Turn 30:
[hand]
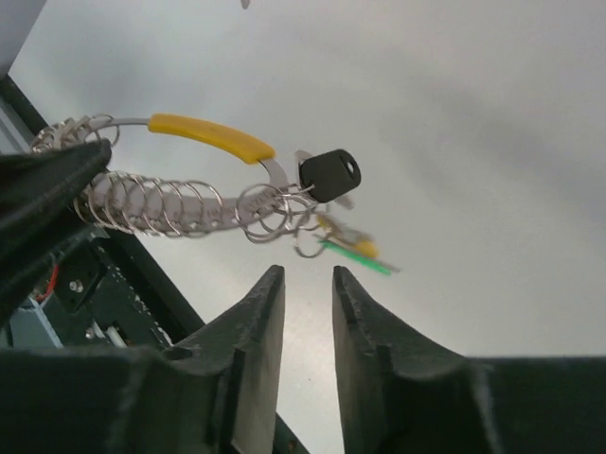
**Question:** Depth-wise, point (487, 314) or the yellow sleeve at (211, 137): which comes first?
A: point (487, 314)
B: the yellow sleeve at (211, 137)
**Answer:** B

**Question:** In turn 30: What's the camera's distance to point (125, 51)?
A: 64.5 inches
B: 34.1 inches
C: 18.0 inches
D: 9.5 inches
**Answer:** C

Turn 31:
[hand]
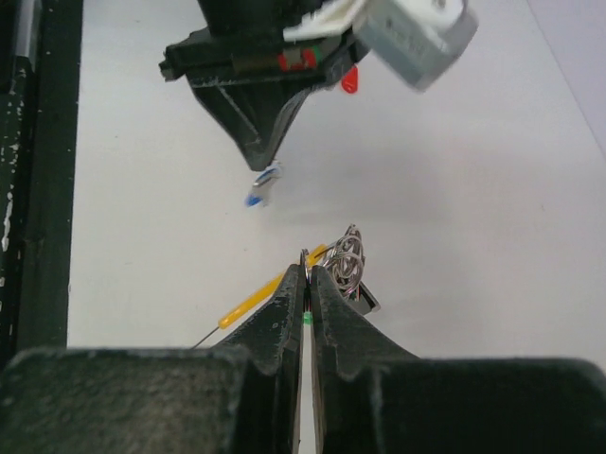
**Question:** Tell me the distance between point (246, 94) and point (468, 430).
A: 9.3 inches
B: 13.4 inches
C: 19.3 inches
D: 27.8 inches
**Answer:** A

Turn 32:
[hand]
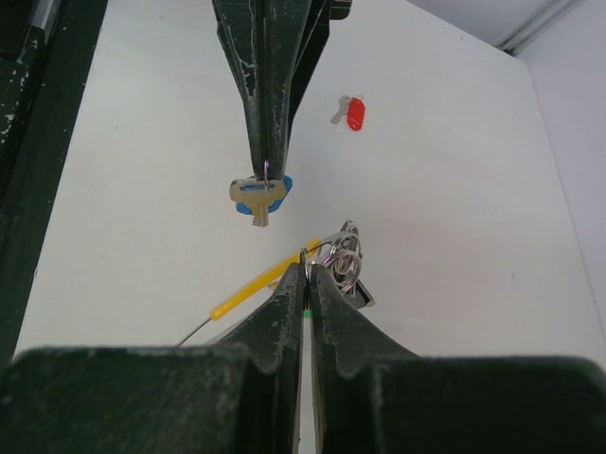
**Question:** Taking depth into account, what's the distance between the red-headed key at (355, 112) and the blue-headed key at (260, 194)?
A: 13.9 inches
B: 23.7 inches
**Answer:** A

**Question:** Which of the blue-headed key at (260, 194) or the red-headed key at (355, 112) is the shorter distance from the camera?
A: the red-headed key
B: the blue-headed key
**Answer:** B

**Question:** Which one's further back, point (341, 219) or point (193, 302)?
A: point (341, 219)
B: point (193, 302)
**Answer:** A

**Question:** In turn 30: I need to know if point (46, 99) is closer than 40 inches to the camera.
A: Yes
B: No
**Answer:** A

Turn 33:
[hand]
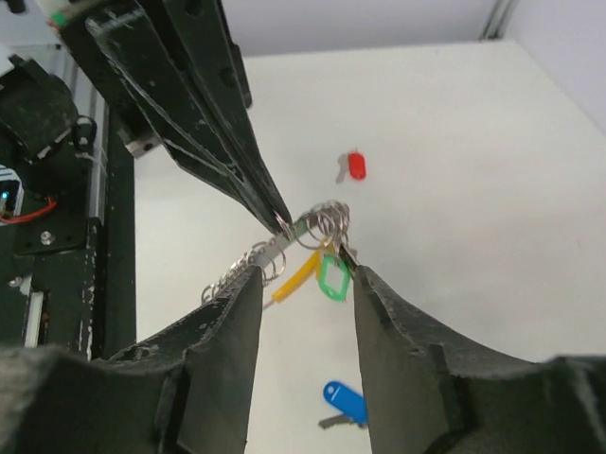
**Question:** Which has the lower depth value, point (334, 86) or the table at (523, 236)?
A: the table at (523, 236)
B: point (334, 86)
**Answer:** A

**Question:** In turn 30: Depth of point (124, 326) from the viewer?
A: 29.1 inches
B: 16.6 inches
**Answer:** B

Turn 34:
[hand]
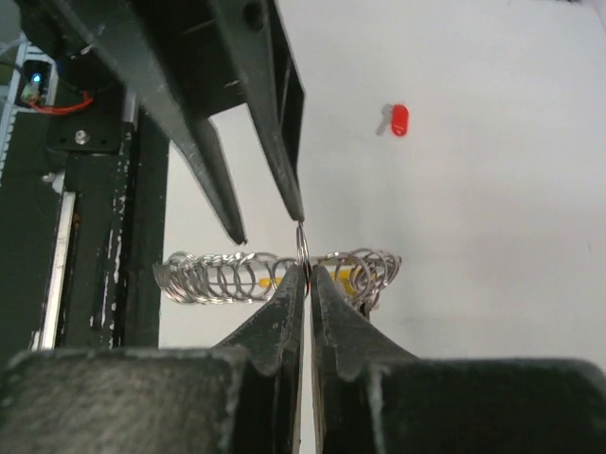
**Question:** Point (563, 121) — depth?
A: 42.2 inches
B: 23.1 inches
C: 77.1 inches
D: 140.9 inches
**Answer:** B

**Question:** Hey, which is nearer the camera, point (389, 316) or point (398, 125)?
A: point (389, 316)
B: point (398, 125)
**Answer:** A

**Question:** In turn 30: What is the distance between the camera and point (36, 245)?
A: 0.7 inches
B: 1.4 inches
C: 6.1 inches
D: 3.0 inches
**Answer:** C

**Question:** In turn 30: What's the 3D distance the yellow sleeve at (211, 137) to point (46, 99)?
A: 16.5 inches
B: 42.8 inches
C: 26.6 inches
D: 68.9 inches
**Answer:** A

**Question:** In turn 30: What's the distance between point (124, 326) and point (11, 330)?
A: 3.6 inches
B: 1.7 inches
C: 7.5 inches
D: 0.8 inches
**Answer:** C

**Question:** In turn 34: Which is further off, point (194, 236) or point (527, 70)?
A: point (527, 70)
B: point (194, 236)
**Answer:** A

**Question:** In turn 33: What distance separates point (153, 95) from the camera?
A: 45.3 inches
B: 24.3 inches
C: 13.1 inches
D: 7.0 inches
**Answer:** D

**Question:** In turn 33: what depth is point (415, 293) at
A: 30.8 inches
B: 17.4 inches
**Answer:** B

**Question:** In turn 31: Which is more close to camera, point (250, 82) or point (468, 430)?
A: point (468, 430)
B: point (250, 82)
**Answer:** A

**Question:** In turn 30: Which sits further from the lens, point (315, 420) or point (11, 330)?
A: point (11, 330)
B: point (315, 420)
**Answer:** A

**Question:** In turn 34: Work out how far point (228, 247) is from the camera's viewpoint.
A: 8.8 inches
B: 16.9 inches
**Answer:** B

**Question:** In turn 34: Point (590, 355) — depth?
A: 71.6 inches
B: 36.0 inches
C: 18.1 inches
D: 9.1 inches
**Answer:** C

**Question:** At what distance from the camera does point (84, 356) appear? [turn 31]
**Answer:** 1.3 inches

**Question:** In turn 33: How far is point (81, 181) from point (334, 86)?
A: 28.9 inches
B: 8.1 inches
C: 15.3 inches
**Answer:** C

